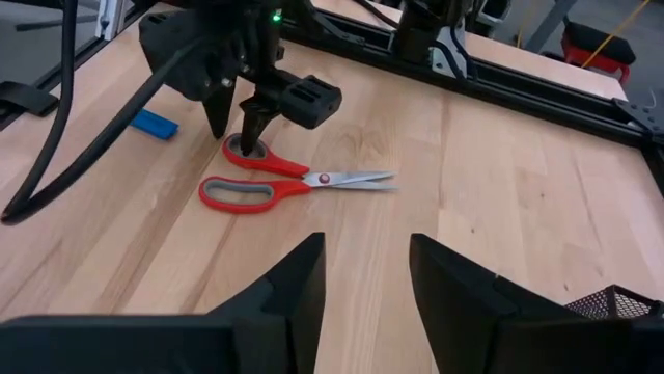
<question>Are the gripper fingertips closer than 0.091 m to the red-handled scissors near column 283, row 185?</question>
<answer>nope</answer>
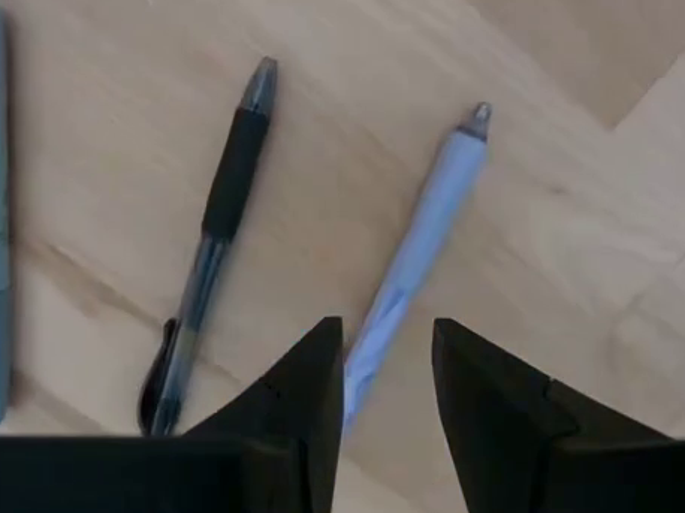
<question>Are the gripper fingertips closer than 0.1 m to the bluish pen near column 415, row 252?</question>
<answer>yep</answer>
